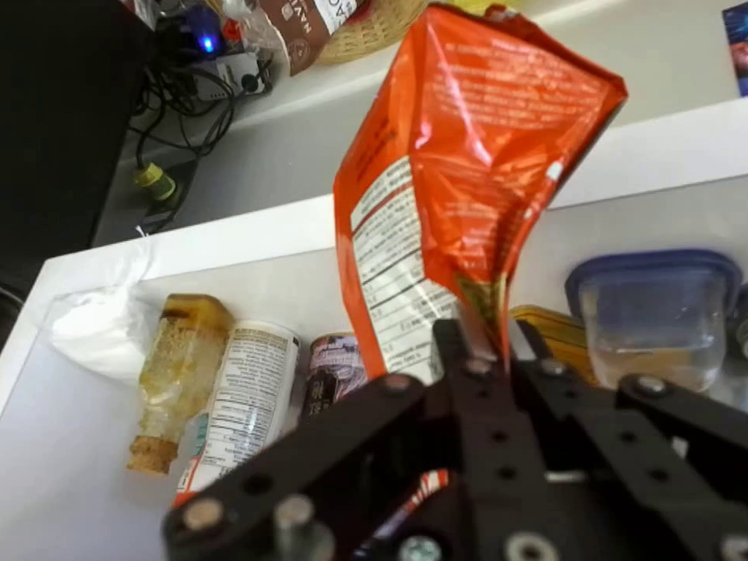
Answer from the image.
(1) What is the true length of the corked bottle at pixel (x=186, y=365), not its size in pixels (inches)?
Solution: 4.7
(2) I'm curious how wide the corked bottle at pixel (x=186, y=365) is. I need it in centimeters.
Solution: 4.8
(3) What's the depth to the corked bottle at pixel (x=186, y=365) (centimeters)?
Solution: 37.7
